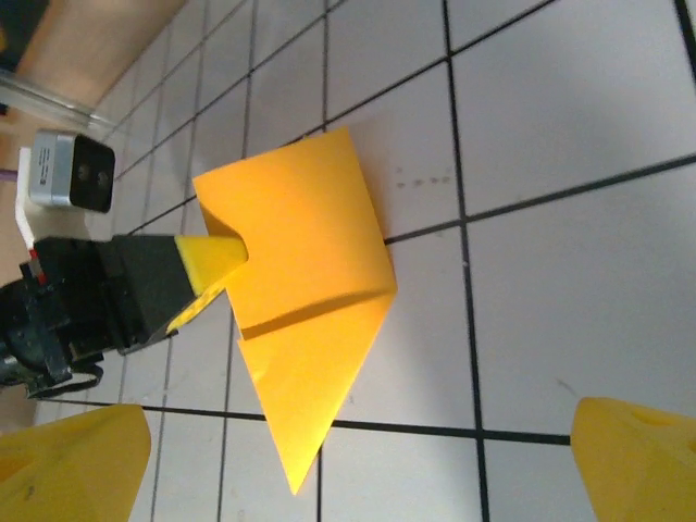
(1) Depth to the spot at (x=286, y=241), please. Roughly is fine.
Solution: That's 0.24 m.
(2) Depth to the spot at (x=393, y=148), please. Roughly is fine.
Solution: That's 0.26 m.
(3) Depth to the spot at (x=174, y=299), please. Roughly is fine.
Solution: That's 0.23 m.
